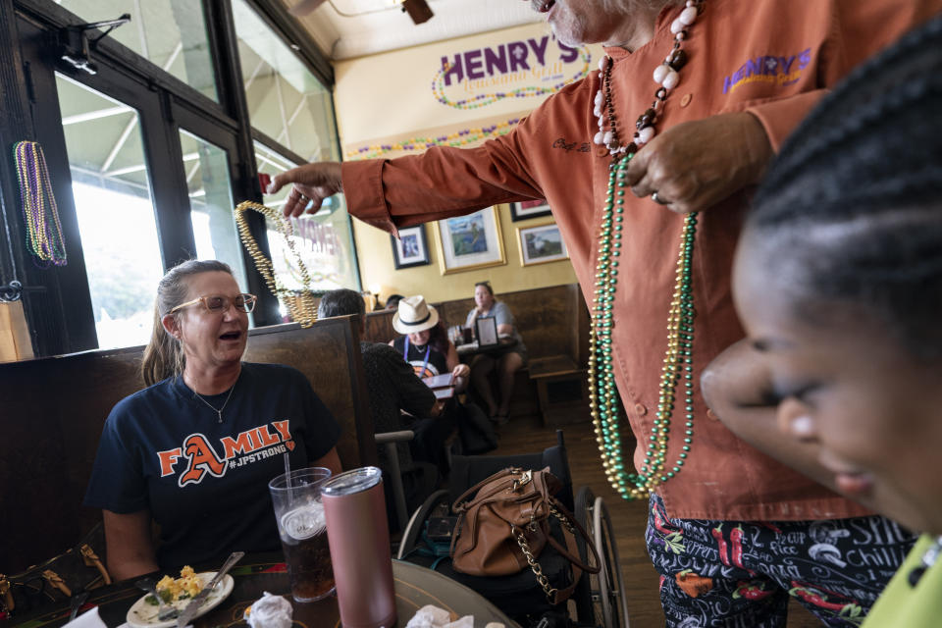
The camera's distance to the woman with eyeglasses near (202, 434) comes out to 135 centimeters.
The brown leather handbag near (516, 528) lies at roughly 130 centimeters from the camera.
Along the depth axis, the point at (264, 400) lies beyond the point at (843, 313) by 88 centimeters.
